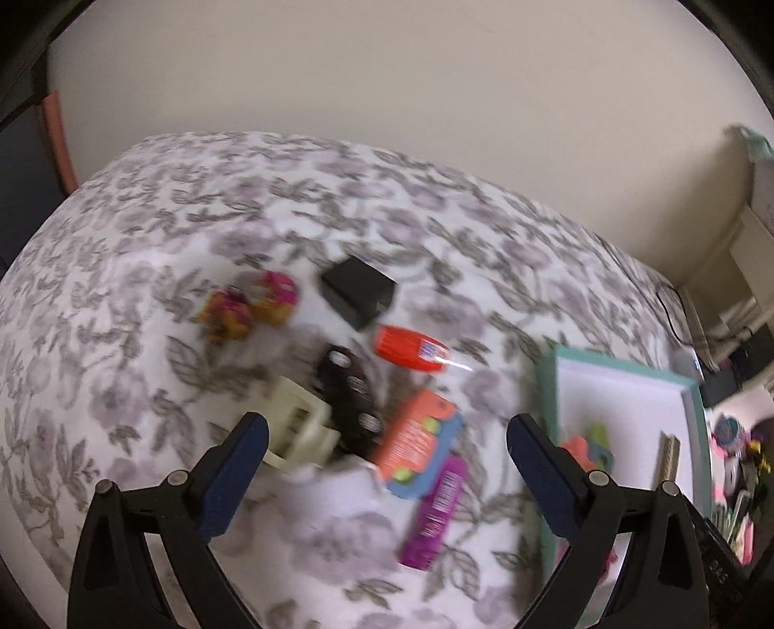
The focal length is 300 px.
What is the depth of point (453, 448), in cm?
19.4
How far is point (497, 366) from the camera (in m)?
0.233
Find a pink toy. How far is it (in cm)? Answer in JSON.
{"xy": [257, 307], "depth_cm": 20.0}
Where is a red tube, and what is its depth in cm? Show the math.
Pixel: (411, 348)
Edges: (416, 371), (428, 336)
Size in pixels = √((428 − 416)² + (371 − 336)²) = 37 px
Actual size ≈ 2.7 cm
Distance from the camera = focal length × actual size / size in pixels = 300 × 2.7 / 37 = 21.9 cm
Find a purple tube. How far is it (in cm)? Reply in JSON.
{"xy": [436, 513], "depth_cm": 15.8}
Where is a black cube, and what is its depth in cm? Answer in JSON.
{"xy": [358, 290], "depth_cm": 21.8}
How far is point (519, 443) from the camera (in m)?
0.097
